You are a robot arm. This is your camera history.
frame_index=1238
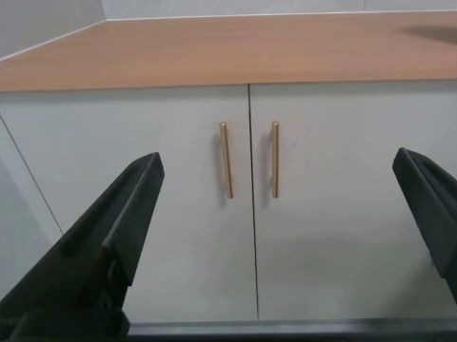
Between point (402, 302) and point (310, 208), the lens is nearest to point (310, 208).
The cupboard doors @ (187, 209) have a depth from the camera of 57.8 centimeters.
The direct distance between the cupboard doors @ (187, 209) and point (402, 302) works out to 61.1 centimeters.
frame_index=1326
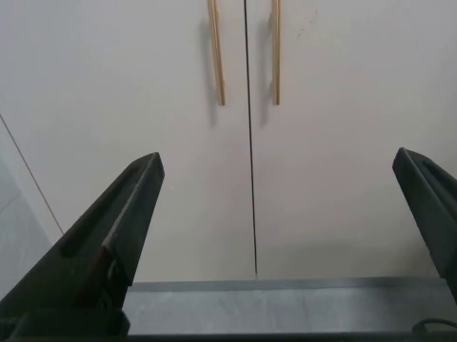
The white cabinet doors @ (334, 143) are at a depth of 48.3 centimeters.
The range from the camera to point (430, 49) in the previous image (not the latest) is 47.8 centimeters.
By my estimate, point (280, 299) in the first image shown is 74.6 centimeters from the camera.
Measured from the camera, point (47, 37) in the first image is 66.2 centimeters away.
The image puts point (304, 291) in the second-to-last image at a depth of 72.6 centimeters.
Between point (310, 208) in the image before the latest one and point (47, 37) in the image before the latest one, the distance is 63.1 centimeters.
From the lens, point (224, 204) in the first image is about 56.6 centimeters away.
